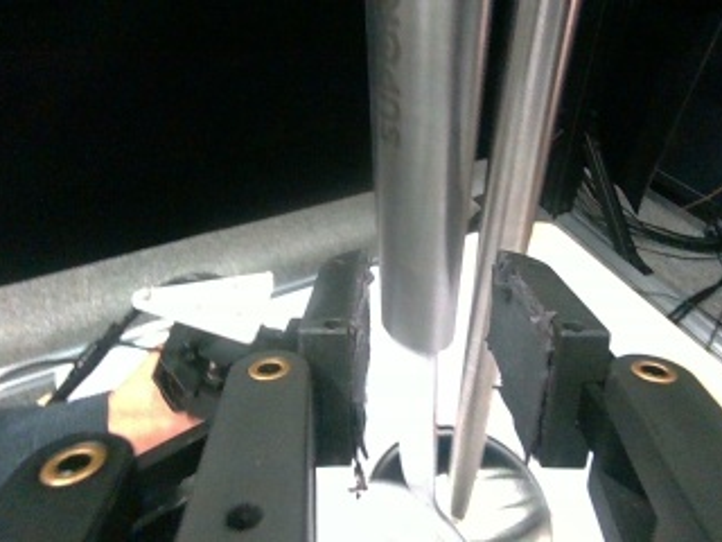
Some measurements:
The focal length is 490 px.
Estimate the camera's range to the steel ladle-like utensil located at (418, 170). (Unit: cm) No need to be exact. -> 8
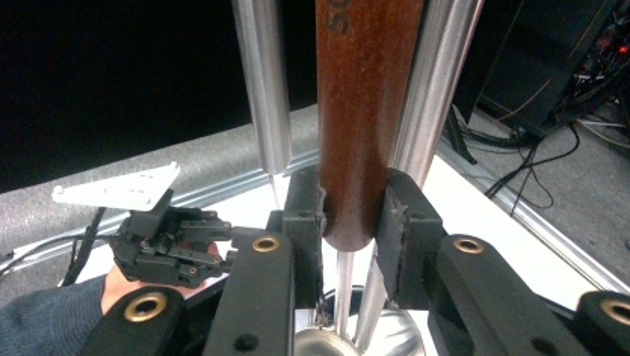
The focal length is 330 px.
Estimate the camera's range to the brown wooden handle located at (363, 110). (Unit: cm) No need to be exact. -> 7
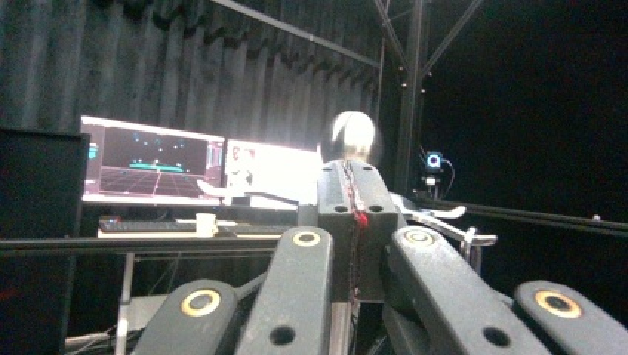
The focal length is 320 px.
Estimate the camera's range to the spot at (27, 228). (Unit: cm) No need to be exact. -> 129
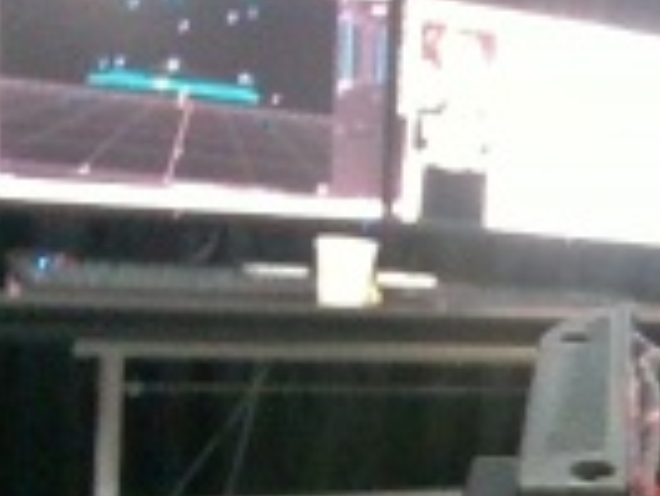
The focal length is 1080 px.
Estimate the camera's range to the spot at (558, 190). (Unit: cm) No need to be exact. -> 169
